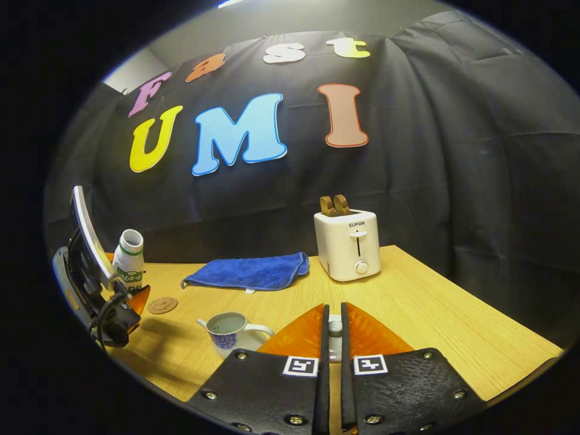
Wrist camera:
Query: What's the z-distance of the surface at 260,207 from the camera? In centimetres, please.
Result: Around 66.7 centimetres
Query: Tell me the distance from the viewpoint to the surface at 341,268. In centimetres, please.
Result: Around 41.1 centimetres
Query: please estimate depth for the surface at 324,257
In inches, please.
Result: Around 19.9 inches
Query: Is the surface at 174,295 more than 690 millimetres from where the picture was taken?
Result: No
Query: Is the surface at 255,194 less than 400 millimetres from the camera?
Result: No
